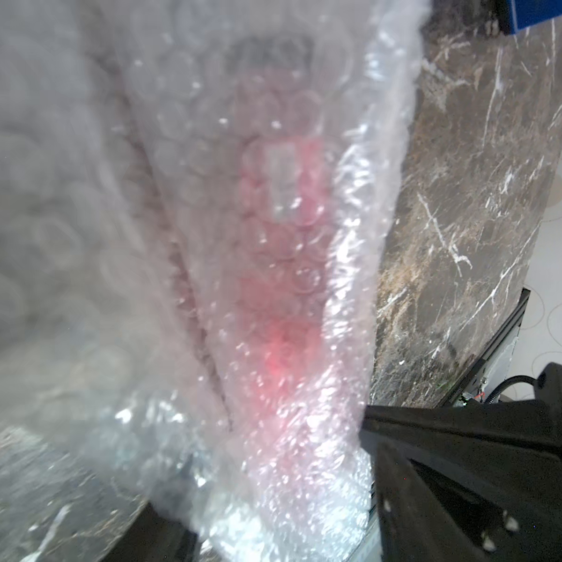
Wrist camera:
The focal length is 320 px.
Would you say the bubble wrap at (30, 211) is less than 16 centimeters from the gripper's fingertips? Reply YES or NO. YES
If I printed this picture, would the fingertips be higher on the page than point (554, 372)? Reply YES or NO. NO
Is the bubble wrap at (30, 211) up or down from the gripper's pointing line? up
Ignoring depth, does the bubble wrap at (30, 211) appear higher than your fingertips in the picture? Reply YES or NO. YES
